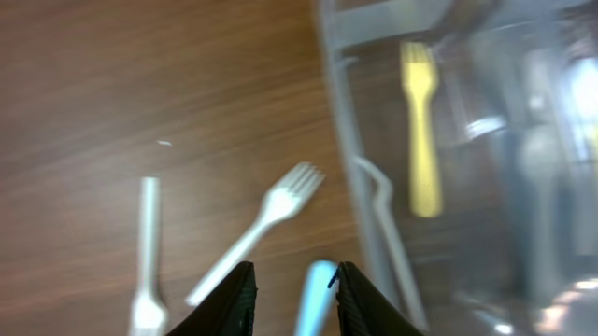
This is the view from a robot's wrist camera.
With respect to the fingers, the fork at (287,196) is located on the left.
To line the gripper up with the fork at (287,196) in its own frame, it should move 1.1 cm to the left and 7.6 cm down.
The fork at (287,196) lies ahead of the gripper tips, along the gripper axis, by 17.3 cm.
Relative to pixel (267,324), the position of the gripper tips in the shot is higher.
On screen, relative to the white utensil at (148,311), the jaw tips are higher.
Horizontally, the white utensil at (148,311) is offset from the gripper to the left.
